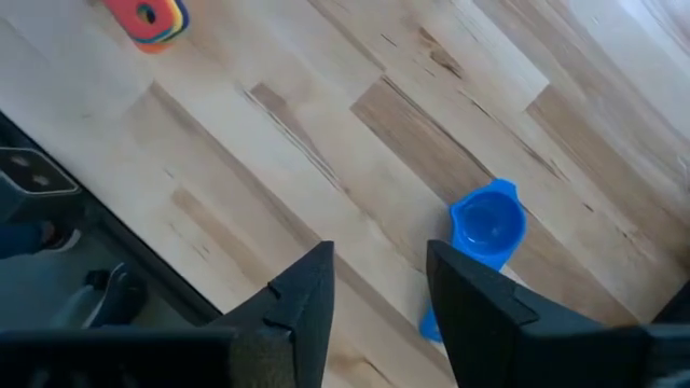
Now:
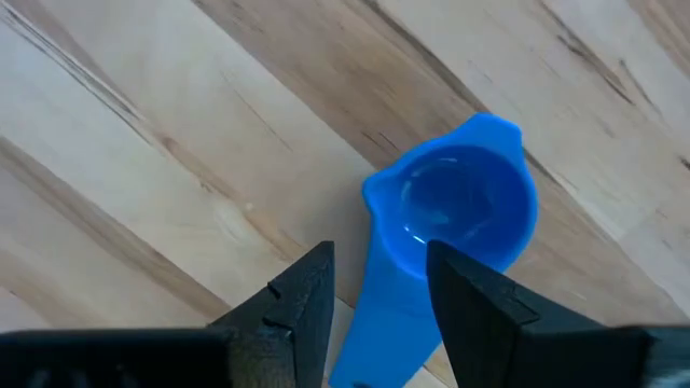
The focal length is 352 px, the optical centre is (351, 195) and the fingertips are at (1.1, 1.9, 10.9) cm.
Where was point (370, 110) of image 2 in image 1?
[445, 178]
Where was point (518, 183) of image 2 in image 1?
[516, 211]
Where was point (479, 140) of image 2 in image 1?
[500, 188]
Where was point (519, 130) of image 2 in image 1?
[515, 185]
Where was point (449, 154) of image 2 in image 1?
[485, 195]
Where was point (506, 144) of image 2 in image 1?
[510, 192]
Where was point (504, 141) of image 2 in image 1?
[509, 190]
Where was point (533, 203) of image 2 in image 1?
[523, 221]
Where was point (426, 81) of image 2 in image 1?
[470, 166]
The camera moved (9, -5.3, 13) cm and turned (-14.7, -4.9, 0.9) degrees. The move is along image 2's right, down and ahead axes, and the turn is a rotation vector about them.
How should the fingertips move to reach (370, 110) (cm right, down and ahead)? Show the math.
Same point in image 1: (445, 178)
Lens distortion: small
With the camera's turn undone = (445, 178) rotated by (14.7, 4.9, -0.9) degrees = (483, 80)
Parallax in x = 483 - 370 = 113 px
Pixels from centre = 483 - 351 = 132 px
Depth = (focal length * move right - pixels from centre * move ahead) / parallax = (352 * 9 - 132 * 13) / 113 = (3168 - 1716) / 113 = 1452 / 113 = 12.8 cm
Right of the camera = (x - centre x) * depth / focal length = (370 - 351) * 12.8 / 352 = 0.7 cm
Down from the camera = (y - centre y) * depth / focal length = (110 - 195) * 12.8 / 352 = -3.1 cm
Offset = (right, down, depth) - fingertips = (0.7, -3.1, 12.8) - (1.1, 1.9, 10.9) = (-0.4, -5.0, 1.9) cm
Is that point where the fingertips would close? no
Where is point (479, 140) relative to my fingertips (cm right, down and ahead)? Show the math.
Same point in image 1: (500, 188)
Lens distortion: small
With the camera's turn undone = (500, 188) rotated by (14.7, 4.9, -0.9) degrees = (543, 90)
Parallax in x = 543 - 479 = 64 px
Pixels from centre = 543 - 351 = 192 px
Depth = (focal length * move right - pixels from centre * move ahead) / parallax = (352 * 9 - 192 * 13) / 64 = (3168 - 2496) / 64 = 672 / 64 = 10.5 cm
Right of the camera = (x - centre x) * depth / focal length = (479 - 351) * 10.5 / 352 = 3.8 cm
Down from the camera = (y - centre y) * depth / focal length = (140 - 195) * 10.5 / 352 = -1.6 cm
Offset = (right, down, depth) - fingertips = (3.8, -1.6, 10.5) - (1.1, 1.9, 10.9) = (2.7, -3.5, -0.4) cm
Is that point where the fingertips would close? no
